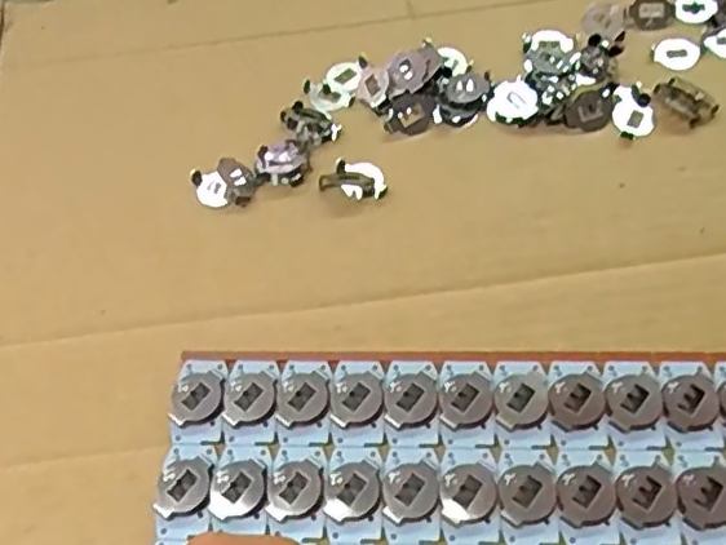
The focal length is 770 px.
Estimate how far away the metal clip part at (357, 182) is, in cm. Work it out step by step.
Opposite edges: (319, 177), (387, 185)
Physical size ≈ 2.7 cm
Apparent size = sqrt((387 - 319)^2 + (185 - 177)^2) = 68 px
Distance = focal length * physical size / apparent size = 770 * 2.7 / 68 = 30.6 cm
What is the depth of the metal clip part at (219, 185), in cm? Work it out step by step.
Opposite edges: (191, 182), (257, 182)
Physical size ≈ 2.7 cm
Apparent size = 257 - 191 = 66 px
Distance = focal length * physical size / apparent size = 770 * 2.7 / 66 = 31.5 cm
